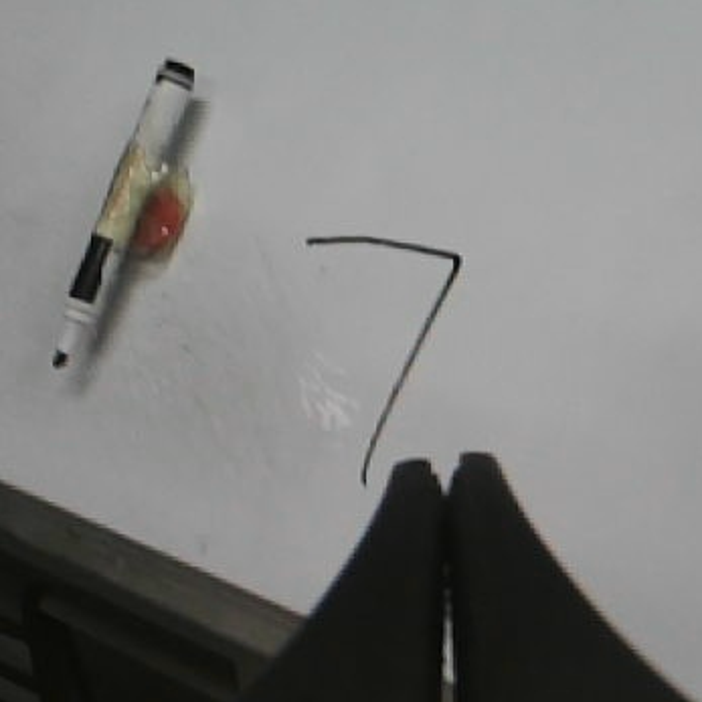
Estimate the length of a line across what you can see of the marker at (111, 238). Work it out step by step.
Real size ~ 13.5 cm
Opposite edges: (57, 367), (184, 65)
Size in pixels = sqrt((184 - 57)**2 + (367 - 65)**2) = 328 px
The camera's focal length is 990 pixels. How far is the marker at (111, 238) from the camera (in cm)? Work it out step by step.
Depth = focal length * real size / size in pixels = 990 * 13.5 / 328 = 40.7 cm
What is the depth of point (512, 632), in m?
0.077
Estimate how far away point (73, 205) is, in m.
0.455
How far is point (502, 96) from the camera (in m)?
0.375
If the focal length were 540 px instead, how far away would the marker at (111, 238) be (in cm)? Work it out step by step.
Depth = focal length * real size / size in pixels = 540 * 13.5 / 328 = 22.2 cm
